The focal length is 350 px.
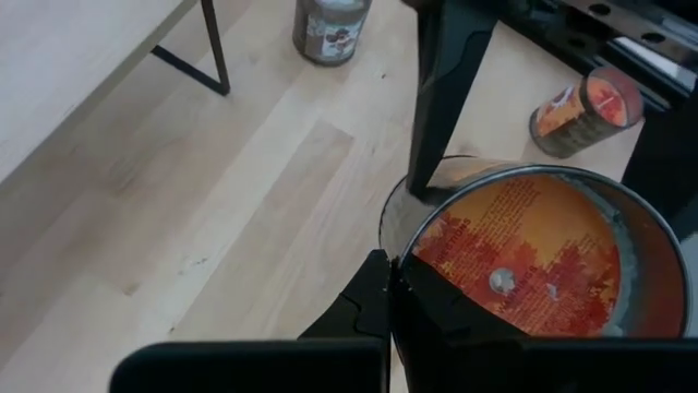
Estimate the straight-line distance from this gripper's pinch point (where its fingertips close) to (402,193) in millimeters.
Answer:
25

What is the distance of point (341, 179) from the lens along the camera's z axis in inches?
14.99

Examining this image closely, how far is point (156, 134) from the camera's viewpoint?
1.142 feet

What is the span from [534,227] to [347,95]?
0.33 meters

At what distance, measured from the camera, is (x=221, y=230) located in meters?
0.34

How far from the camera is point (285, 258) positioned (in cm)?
34.5

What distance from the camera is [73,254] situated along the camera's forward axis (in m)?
0.30

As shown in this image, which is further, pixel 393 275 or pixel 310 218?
pixel 310 218

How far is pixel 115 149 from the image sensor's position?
336 mm

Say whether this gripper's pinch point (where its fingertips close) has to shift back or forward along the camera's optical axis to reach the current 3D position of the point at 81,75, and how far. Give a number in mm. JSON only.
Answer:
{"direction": "forward", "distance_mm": 94}

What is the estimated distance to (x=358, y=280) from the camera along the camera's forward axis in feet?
0.27

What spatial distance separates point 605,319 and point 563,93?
1.277 feet

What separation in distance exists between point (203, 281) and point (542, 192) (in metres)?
0.30

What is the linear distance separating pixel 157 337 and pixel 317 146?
23.5 cm

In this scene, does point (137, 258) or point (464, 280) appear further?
point (137, 258)

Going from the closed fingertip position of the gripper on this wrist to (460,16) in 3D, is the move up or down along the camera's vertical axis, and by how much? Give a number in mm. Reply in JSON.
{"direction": "up", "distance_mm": 73}

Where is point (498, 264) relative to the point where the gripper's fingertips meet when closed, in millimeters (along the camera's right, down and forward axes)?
(38, 2, 6)

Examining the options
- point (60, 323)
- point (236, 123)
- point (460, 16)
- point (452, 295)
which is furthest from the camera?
point (236, 123)

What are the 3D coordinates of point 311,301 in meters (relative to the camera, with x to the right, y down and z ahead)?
(-0.039, 0.098, 0.340)

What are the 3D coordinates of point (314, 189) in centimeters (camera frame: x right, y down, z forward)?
(-3.9, -1.1, 37.1)

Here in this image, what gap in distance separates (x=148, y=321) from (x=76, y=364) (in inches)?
2.32

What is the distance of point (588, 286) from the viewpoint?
110 mm

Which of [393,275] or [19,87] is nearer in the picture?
[393,275]

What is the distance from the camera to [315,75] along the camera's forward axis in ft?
1.34

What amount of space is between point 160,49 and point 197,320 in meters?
0.28

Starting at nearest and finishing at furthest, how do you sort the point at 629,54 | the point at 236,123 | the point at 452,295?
1. the point at 452,295
2. the point at 236,123
3. the point at 629,54

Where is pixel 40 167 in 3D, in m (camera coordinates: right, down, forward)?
(-0.282, -0.030, 0.317)
